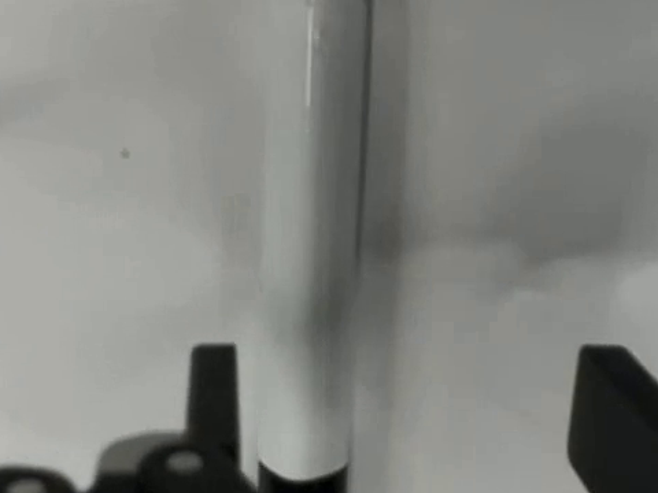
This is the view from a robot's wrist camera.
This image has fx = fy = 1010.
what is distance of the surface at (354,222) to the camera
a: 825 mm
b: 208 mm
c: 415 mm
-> b
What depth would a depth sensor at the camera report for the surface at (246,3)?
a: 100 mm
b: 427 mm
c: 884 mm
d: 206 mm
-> d
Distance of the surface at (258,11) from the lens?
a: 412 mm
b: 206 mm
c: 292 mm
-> b
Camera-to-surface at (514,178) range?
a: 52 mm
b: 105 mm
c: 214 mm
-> c
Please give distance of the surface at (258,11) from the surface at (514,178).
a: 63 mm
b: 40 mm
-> a
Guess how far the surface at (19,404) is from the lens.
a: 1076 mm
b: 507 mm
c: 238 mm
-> c
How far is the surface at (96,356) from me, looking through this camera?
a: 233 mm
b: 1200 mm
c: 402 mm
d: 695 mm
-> a
